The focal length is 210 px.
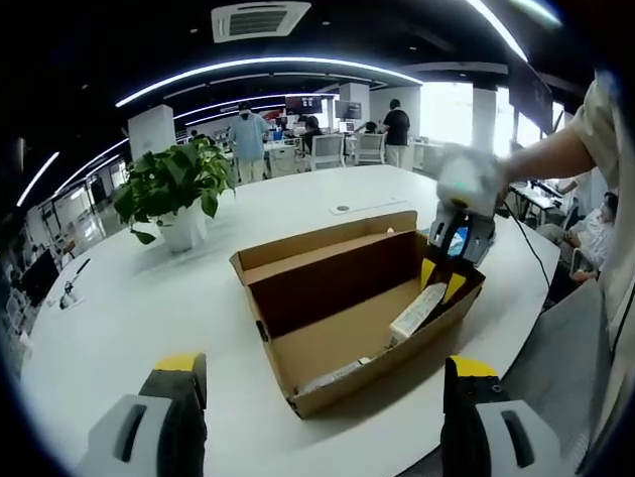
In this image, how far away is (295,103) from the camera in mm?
2783

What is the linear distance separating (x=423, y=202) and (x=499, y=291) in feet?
1.568

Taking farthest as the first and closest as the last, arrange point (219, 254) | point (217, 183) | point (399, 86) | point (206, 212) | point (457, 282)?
point (399, 86) > point (217, 183) > point (219, 254) > point (206, 212) > point (457, 282)

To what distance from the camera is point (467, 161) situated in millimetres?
187

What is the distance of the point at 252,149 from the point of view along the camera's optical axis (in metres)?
2.483

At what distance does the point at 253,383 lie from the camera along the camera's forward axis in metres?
0.215

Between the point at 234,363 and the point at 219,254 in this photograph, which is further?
the point at 219,254

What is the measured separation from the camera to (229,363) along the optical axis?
239 millimetres

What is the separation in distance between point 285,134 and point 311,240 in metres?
5.359

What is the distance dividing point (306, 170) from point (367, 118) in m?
3.848

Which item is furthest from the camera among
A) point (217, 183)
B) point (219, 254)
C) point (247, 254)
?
point (217, 183)

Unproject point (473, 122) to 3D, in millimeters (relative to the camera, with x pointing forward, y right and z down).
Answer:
(3167, 3274, -2643)

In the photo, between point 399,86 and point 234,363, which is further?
point 399,86

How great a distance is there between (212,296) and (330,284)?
0.229m

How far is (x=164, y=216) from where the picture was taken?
1.378 feet

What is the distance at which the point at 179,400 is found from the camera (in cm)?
5.1

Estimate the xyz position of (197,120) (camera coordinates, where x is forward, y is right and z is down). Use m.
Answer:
(5.040, -3.694, -3.721)

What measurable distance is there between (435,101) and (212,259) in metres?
5.719

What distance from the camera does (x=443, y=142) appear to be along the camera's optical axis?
399.7 centimetres

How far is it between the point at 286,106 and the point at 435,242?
3272mm

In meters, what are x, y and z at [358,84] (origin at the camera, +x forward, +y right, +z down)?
(4.824, 1.080, -4.451)

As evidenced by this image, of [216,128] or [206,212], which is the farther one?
[216,128]

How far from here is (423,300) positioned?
24.6 cm
